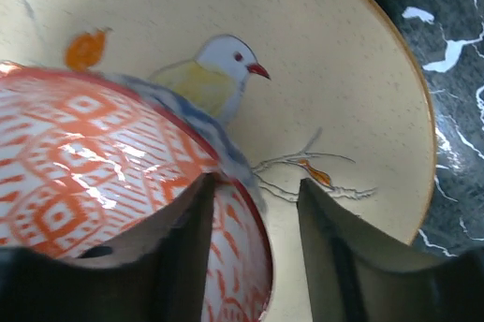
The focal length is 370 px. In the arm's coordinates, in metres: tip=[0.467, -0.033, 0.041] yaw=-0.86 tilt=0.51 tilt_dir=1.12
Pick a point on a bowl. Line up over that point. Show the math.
Bowl: pixel (68, 159)
Going straight down, the gripper lands at: (256, 180)
Offset right in the picture: about -0.067 m
Offset up in the picture: about 0.016 m
Picture right, in the arm's axes = (cos(yaw), sin(yaw)) = (cos(-0.86), sin(-0.86)) = (0.652, -0.758)
Picture up, in the arm's axes = (-sin(yaw), cos(yaw)) = (0.758, 0.652)
Move = offset right * picture right + offset up * picture up = -0.067 * (0.652, -0.758) + 0.016 * (0.758, 0.652) = (-0.032, 0.061) m
Target = tip + move = (0.467, -0.033) + (-0.032, 0.061) = (0.435, 0.028) m
Distance to move = sqrt((-0.032)^2 + 0.061^2) = 0.069 m
Lined up before moving (within 0.02 m)? 0.069 >= 0.02, so no
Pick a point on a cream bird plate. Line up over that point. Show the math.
Cream bird plate: pixel (195, 2)
Going straight down, the gripper lands at: (256, 180)
Offset right in the picture: about -0.022 m
Offset up in the picture: about 0.070 m
Picture right, in the arm's axes = (cos(yaw), sin(yaw)) = (cos(-0.86), sin(-0.86)) = (0.652, -0.758)
Picture up, in the arm's axes = (-sin(yaw), cos(yaw)) = (0.758, 0.652)
Move = offset right * picture right + offset up * picture up = -0.022 * (0.652, -0.758) + 0.070 * (0.758, 0.652) = (0.039, 0.062) m
Target = tip + move = (0.467, -0.033) + (0.039, 0.062) = (0.506, 0.029) m
Distance to move = sqrt(0.039^2 + 0.062^2) = 0.073 m
Lined up before moving (within 0.02 m)? 0.073 >= 0.02, so no
